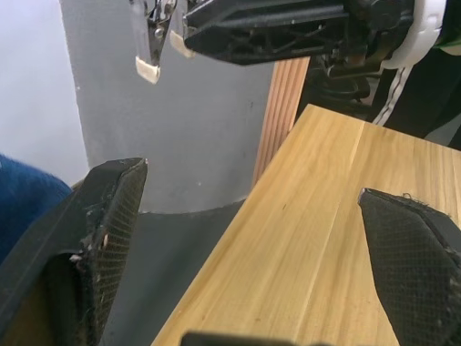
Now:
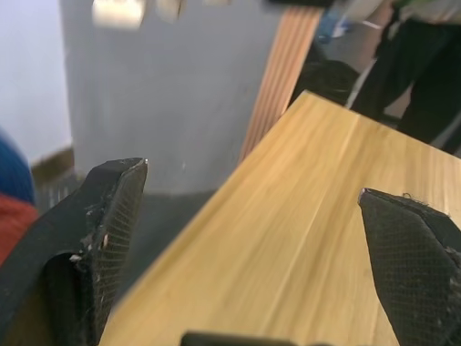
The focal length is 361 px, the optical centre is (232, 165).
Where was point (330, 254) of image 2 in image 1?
[350, 262]
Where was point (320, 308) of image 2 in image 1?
[346, 315]
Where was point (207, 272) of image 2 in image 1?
[236, 292]
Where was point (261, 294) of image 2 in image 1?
[289, 308]
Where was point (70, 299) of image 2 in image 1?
on the gripper
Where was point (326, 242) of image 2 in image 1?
[345, 251]
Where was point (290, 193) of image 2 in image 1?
[306, 207]
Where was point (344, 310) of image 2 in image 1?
[369, 316]
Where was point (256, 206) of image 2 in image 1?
[275, 223]
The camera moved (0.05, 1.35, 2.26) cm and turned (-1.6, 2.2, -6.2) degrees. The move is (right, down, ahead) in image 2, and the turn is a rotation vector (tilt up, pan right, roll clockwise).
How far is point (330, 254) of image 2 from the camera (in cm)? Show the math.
In image 1: (350, 262)
Lens distortion: small
Without the rotation = (350, 262) rotated by (1.6, -2.2, 6.2) degrees = (324, 261)
Disparity in y = 261 − 254 = 7 px, too small to triangulate
Depth by eye ≈ 32.7 cm
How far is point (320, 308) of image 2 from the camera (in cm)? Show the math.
In image 1: (346, 315)
Lens distortion: small
Without the rotation = (346, 315) rotated by (1.6, -2.2, 6.2) degrees = (314, 312)
Disparity in x = 314 − 320 = -6 px, too small to triangulate
Depth by eye ≈ 28.4 cm
